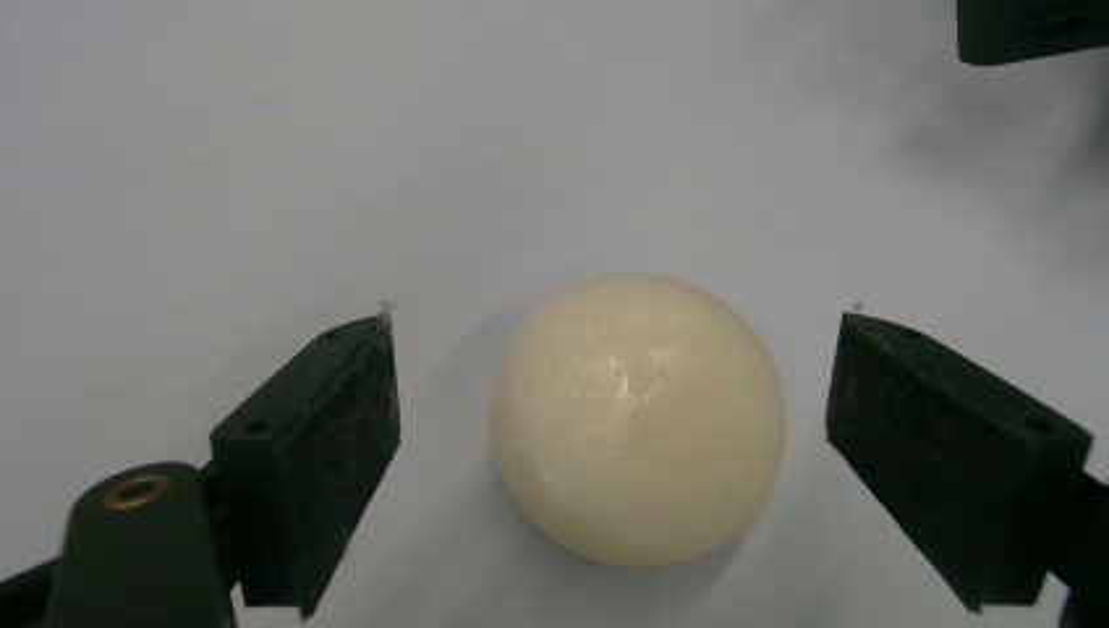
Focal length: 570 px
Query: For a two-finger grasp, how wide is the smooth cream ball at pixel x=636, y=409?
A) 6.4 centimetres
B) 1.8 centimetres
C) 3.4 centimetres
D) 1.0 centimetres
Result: A)
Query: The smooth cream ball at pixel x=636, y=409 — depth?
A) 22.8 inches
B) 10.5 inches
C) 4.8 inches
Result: C)
